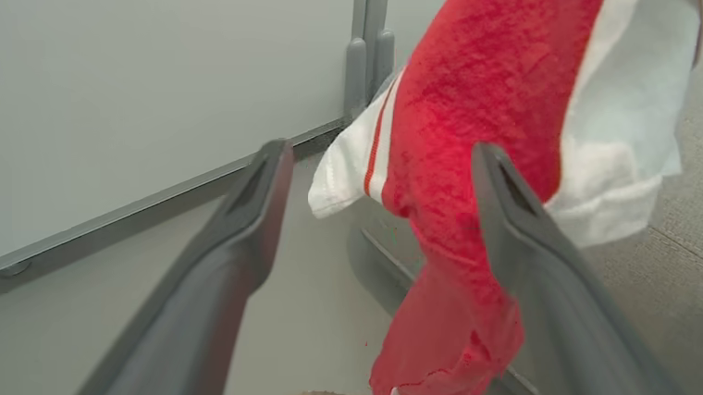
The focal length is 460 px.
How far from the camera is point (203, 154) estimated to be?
70.4cm

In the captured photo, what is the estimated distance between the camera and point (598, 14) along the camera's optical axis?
12.3 centimetres

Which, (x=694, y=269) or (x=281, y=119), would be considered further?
(x=281, y=119)

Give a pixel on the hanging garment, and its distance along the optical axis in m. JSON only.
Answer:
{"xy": [516, 45], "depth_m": 0.142}

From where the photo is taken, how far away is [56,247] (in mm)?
695

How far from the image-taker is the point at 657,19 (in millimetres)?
126

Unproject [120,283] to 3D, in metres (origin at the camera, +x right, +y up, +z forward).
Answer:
(-0.321, -0.119, 0.659)

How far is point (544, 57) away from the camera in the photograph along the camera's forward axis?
13.8cm

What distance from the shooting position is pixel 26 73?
0.482m

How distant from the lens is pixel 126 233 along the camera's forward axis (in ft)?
2.373

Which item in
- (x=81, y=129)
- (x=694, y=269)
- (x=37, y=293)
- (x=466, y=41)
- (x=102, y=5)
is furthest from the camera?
(x=37, y=293)

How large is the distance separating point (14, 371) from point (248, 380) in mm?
276

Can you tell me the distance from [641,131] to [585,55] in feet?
0.106

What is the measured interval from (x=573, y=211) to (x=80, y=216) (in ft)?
2.164

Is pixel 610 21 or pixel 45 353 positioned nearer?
pixel 610 21

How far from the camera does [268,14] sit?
631 millimetres

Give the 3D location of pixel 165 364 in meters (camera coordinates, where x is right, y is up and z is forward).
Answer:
(-0.025, -0.022, 0.065)

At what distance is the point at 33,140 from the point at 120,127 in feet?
0.320
